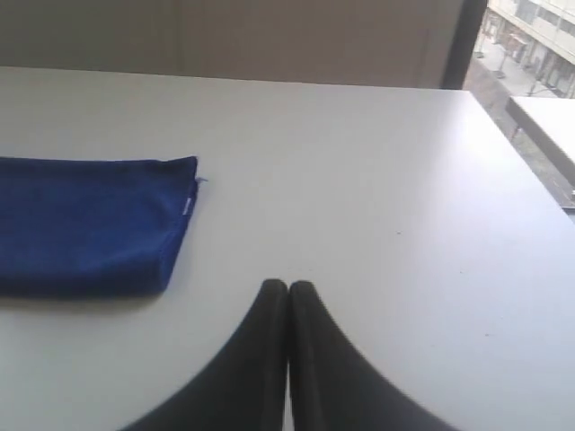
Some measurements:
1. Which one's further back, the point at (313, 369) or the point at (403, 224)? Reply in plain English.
Of the two, the point at (313, 369) and the point at (403, 224), the farther is the point at (403, 224).
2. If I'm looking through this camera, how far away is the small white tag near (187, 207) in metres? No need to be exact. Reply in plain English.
The photo places the small white tag near (187, 207) at a depth of 0.40 m.
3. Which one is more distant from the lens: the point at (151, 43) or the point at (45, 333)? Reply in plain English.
Between the point at (151, 43) and the point at (45, 333), the more distant from the lens is the point at (151, 43).
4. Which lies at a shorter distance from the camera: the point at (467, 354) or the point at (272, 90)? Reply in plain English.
The point at (467, 354) and the point at (272, 90) differ in depth, and the closer of them is the point at (467, 354).
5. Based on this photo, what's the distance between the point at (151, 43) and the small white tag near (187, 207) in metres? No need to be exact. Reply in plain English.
Taking depth into account, the point at (151, 43) and the small white tag near (187, 207) are 0.48 m apart.
